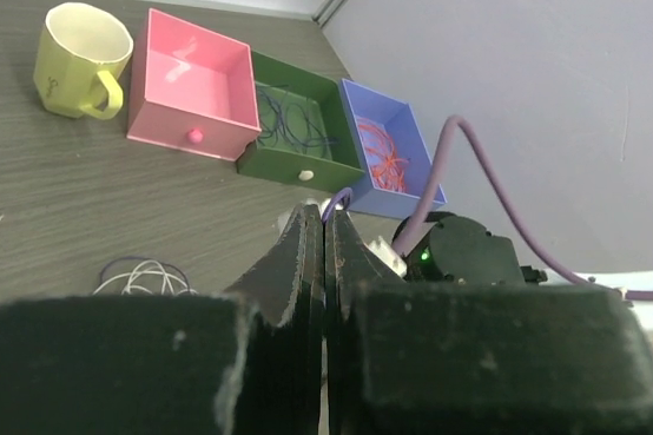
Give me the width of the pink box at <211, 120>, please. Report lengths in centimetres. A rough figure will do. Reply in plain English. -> Approximately 16 centimeters.
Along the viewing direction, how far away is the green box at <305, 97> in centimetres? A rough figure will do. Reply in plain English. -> It's 82 centimeters away.
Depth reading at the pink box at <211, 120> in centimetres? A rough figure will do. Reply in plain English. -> The camera is 56 centimeters from the pink box at <211, 120>.
